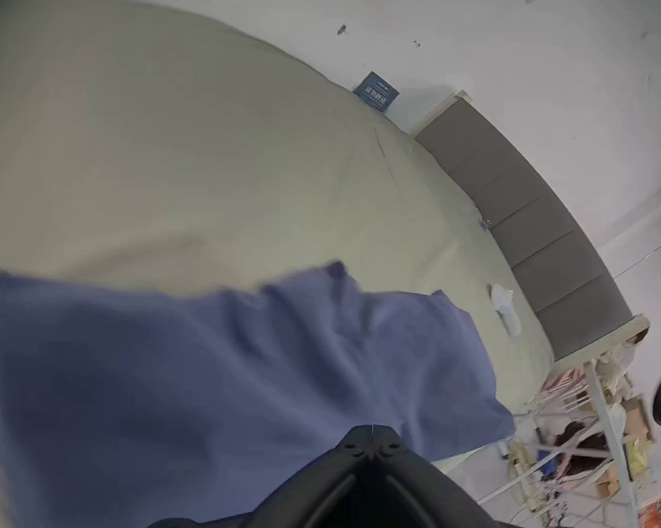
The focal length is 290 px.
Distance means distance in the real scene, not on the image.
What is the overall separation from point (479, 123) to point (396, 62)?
1.397ft

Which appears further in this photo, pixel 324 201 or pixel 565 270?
pixel 565 270

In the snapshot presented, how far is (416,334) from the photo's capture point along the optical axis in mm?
221

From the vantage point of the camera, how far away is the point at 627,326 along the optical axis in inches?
18.41

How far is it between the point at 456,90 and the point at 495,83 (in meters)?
0.232

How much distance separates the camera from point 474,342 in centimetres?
24.2

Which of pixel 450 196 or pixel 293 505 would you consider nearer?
pixel 293 505

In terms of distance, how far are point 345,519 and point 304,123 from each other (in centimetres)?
52.7

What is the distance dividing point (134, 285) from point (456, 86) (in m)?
1.448

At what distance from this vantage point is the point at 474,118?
3.273 ft

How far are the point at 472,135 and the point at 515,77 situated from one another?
568mm

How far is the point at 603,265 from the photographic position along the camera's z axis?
0.557 metres

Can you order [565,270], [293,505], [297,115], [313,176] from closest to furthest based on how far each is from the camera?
1. [293,505]
2. [313,176]
3. [297,115]
4. [565,270]

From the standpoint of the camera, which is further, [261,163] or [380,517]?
[261,163]

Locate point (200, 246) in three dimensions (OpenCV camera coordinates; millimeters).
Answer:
(-99, -15, 206)

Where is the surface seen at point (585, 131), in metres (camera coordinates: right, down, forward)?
(1.714, -1.053, 1.335)

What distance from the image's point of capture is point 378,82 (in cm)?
105.7

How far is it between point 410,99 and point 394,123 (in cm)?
13.9

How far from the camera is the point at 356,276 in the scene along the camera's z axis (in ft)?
1.011

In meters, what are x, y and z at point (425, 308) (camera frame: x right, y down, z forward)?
(0.085, 0.039, 0.242)

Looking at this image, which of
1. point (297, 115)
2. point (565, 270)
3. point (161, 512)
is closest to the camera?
point (161, 512)

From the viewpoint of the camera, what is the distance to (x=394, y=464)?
68mm

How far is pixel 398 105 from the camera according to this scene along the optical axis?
116.7cm
